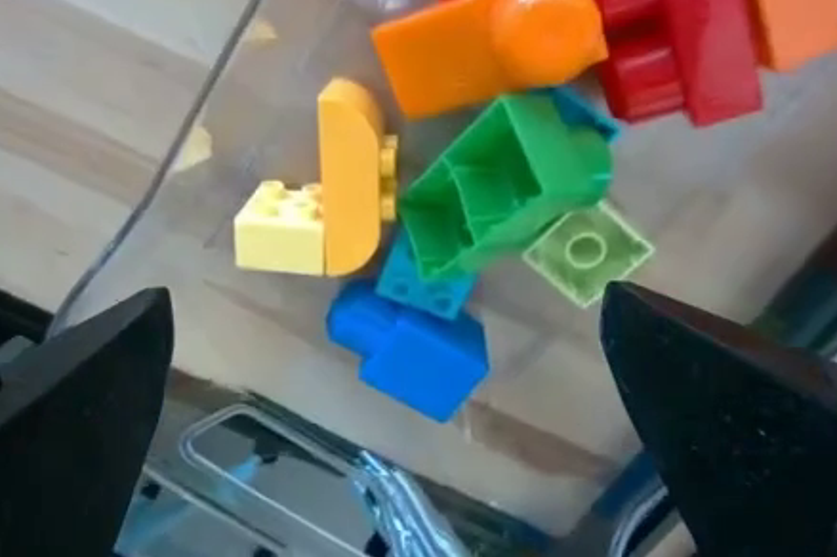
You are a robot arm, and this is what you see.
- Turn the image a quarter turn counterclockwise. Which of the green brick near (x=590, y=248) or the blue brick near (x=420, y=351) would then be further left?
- the green brick
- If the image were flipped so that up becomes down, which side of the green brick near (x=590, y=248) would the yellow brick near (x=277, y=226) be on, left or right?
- left
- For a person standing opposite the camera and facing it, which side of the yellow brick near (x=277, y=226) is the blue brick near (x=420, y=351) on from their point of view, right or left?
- left
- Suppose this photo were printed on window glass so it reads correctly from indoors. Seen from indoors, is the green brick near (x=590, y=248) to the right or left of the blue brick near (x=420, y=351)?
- right
